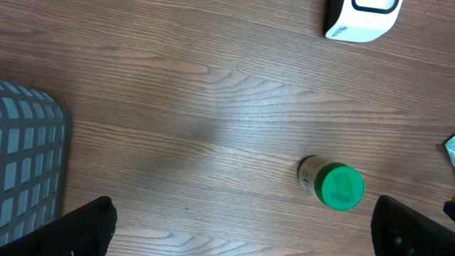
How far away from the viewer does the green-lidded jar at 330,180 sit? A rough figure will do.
Roughly 13 inches from the viewpoint.
